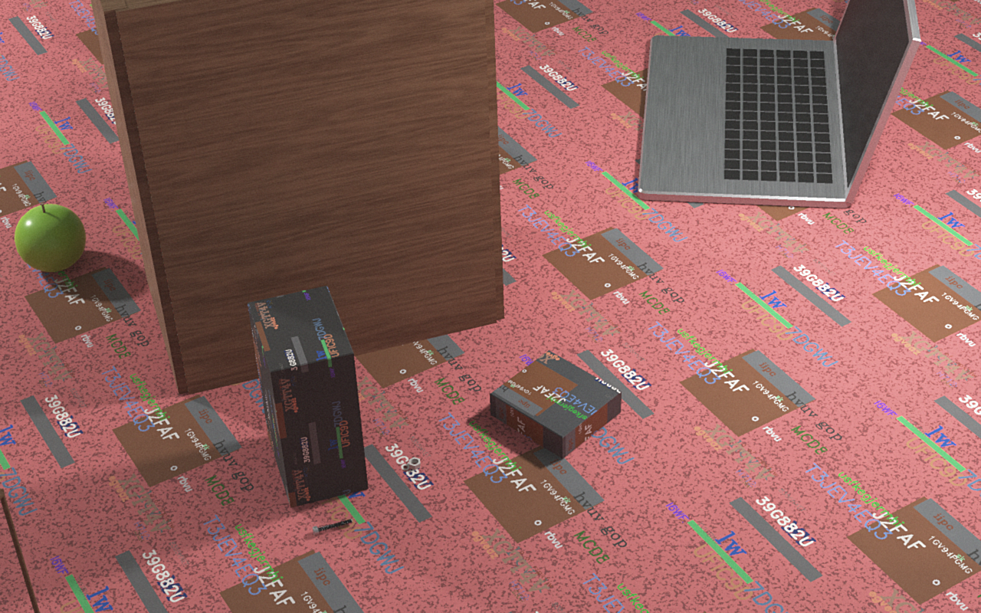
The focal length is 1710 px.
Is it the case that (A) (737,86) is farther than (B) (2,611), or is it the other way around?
(A) (737,86)

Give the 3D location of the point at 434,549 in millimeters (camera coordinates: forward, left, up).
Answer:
(1405, 46, -200)

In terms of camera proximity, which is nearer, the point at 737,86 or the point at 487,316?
the point at 487,316

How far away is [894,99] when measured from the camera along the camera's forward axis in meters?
1.66

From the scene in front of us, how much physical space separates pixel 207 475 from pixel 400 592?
0.22m

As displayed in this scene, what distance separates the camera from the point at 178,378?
1.55 meters

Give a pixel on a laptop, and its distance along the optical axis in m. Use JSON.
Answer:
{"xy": [774, 111], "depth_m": 1.876}

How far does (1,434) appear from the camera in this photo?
1.53 meters

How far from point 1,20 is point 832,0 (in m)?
1.02

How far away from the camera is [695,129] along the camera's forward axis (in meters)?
1.85

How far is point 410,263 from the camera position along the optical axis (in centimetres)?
155.2

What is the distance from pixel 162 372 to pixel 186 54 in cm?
35.6

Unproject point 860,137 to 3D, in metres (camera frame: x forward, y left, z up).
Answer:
(1.740, -0.376, 0.172)

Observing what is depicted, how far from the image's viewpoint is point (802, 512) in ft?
4.68

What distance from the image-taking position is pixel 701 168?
179.6cm

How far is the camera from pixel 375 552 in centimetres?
140.5

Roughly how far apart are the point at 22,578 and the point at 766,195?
32.50 inches

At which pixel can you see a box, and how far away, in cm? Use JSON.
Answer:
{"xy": [556, 404], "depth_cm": 149.8}

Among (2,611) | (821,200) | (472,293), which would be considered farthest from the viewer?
(821,200)
